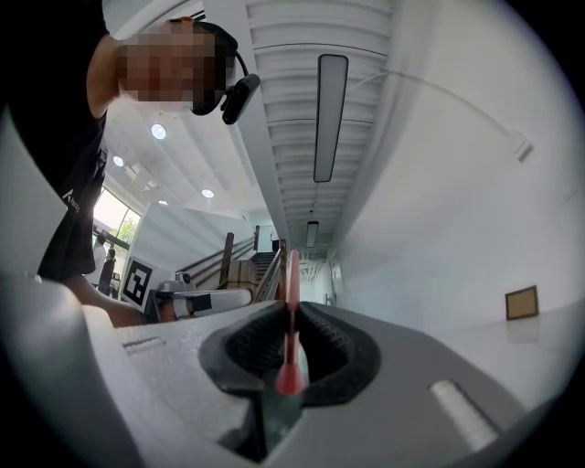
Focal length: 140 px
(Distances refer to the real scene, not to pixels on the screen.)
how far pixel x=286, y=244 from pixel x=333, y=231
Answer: 1415 millimetres
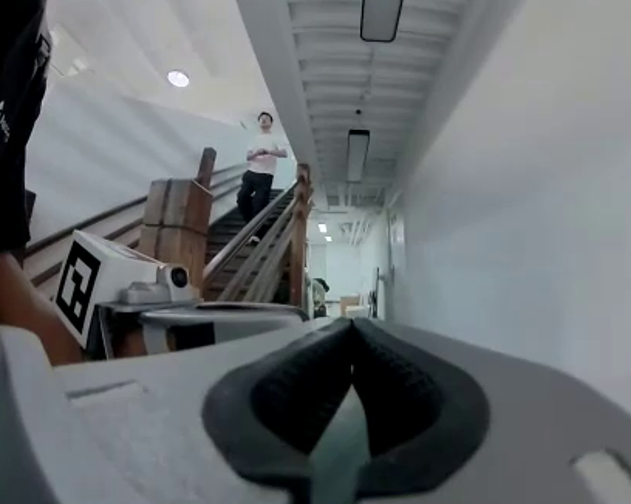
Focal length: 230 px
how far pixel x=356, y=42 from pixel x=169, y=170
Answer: 2711 millimetres
